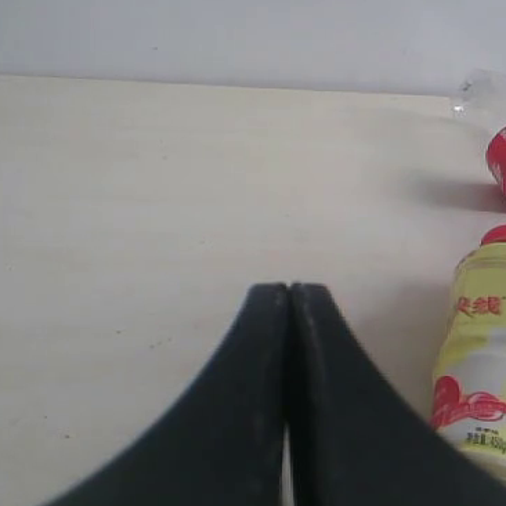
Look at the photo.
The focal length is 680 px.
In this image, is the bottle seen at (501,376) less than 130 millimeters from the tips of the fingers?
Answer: No.
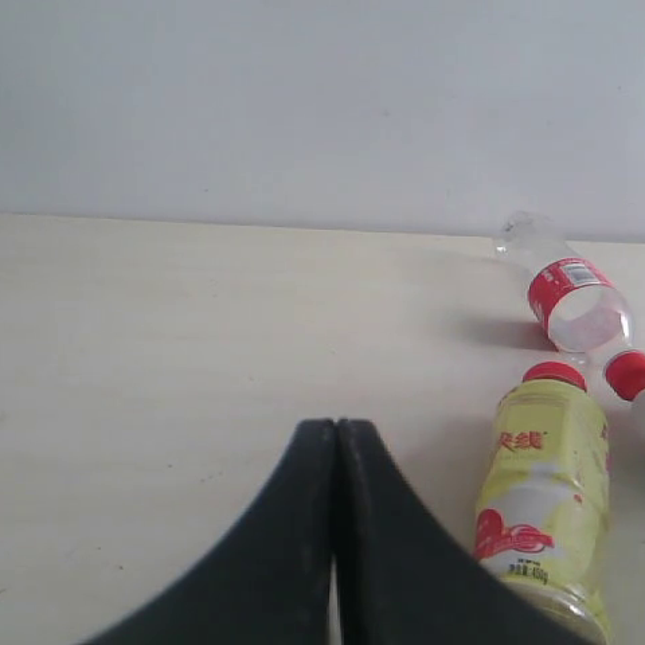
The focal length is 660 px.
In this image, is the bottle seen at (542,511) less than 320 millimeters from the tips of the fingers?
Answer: Yes.
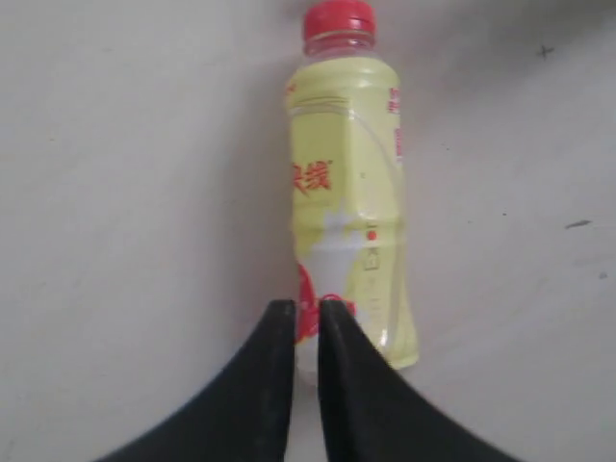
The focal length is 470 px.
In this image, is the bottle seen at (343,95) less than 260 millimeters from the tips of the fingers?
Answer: Yes.
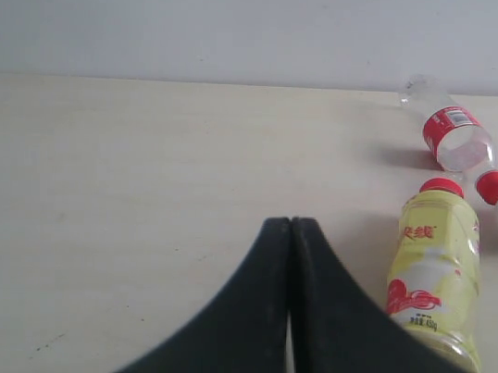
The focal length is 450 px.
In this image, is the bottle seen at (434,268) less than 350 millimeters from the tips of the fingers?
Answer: Yes.
